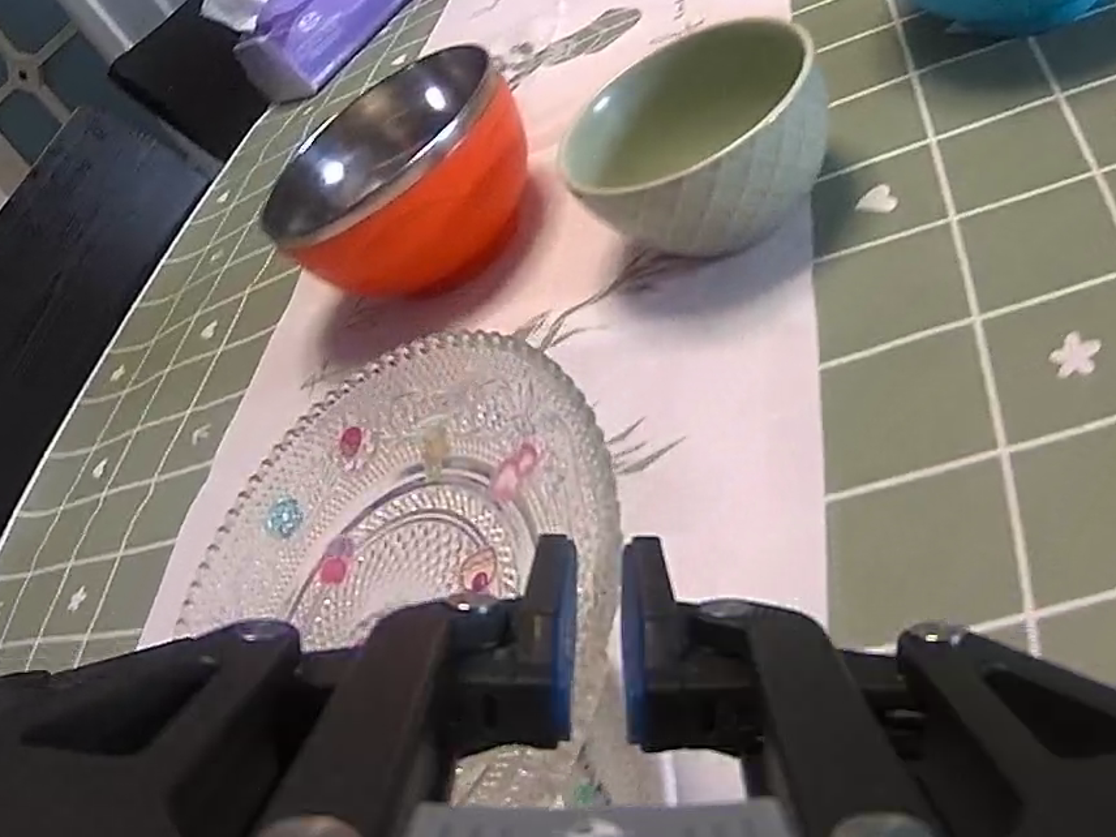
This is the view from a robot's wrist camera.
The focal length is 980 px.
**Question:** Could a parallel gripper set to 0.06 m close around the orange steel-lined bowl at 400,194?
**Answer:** No.

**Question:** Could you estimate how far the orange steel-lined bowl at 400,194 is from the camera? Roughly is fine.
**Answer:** ~37 cm.

